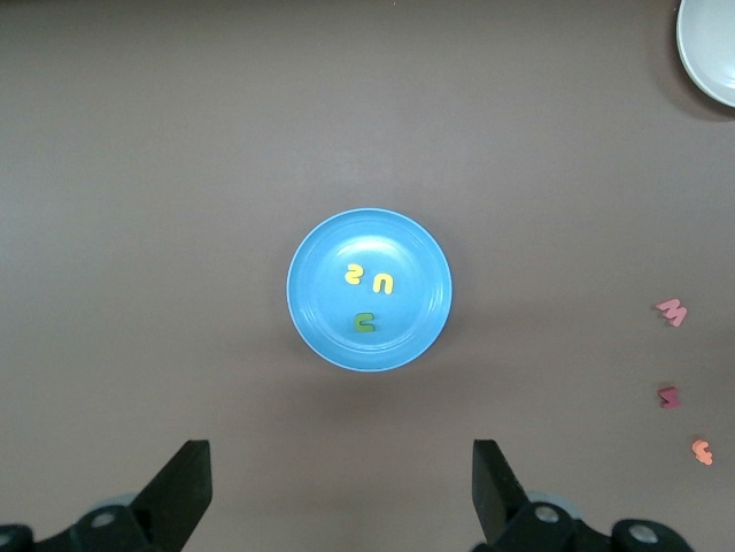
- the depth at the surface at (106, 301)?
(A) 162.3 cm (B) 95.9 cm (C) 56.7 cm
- (C)
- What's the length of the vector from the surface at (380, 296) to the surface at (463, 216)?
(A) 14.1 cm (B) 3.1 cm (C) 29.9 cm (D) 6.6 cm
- (A)
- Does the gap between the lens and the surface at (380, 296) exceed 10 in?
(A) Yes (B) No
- (A)
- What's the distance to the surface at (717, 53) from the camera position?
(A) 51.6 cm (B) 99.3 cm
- (A)
